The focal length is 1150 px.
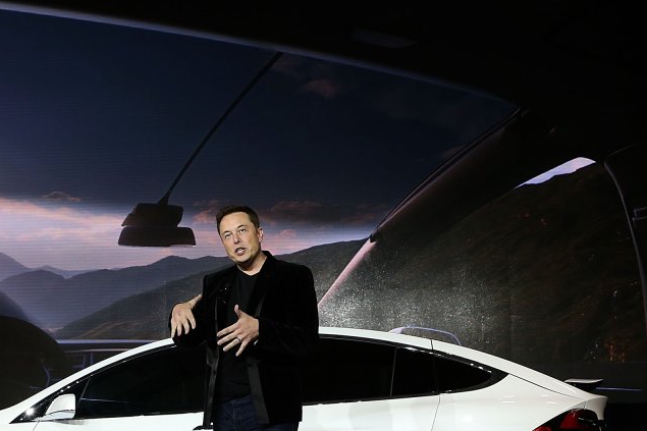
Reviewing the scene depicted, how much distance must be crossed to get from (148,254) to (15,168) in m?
1.27

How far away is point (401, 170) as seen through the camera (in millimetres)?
8646

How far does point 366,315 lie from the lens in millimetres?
8444

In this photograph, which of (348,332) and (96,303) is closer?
(348,332)

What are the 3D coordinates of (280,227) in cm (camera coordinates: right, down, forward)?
(-32, 9, 863)

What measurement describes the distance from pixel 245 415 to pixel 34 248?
462 cm

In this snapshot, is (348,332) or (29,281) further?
(29,281)

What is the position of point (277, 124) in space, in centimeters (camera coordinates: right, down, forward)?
(-35, -69, 882)

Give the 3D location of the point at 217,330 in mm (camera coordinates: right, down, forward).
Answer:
(-424, 461, 4588)

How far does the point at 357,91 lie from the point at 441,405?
11.4 ft

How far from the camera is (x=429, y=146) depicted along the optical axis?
8683 millimetres

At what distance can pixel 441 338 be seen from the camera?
27.6 ft

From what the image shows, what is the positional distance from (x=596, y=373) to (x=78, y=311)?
3789 millimetres

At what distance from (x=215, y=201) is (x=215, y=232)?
0.85 feet

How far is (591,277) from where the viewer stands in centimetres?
839

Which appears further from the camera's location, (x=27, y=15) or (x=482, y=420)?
(x=27, y=15)

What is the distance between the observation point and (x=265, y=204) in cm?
869

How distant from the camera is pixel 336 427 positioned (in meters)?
5.97

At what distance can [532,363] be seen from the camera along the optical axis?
329 inches

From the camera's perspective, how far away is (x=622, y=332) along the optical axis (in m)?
8.25

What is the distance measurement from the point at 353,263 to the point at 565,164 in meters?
1.72
